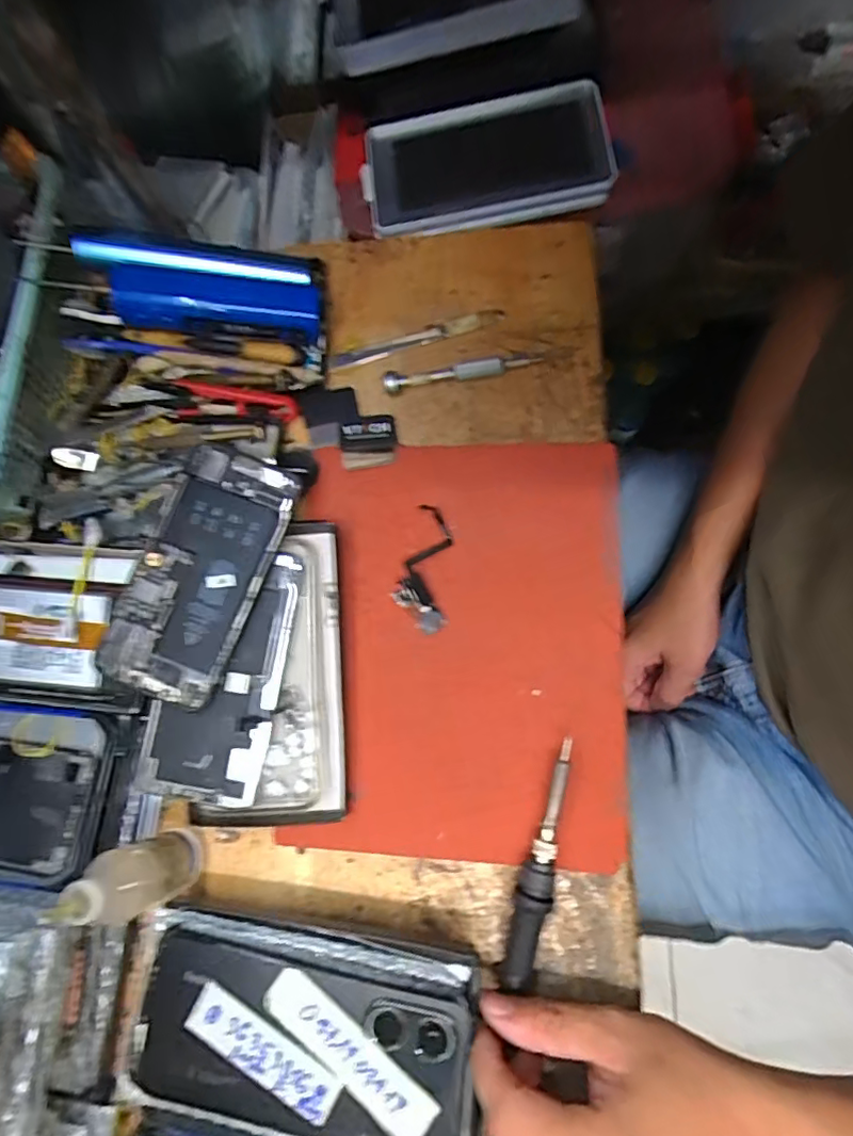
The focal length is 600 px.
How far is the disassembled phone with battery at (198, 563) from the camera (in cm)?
36.2
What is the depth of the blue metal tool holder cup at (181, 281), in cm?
40.9
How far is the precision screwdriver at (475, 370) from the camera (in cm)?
40.7
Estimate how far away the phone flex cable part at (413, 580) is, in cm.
37.6
